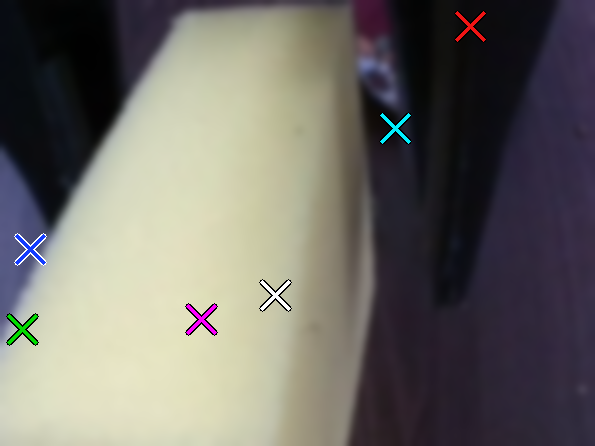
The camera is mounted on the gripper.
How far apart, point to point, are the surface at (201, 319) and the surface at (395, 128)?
About 442 millimeters.
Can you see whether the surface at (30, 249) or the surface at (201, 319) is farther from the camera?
The surface at (30, 249).
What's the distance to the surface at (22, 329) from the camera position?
About 62 millimeters.
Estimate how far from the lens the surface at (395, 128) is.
About 489 millimeters.
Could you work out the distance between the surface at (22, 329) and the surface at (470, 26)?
About 69 millimeters.
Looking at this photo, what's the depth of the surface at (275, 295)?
About 63 millimeters.
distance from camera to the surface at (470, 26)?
About 89 millimeters.
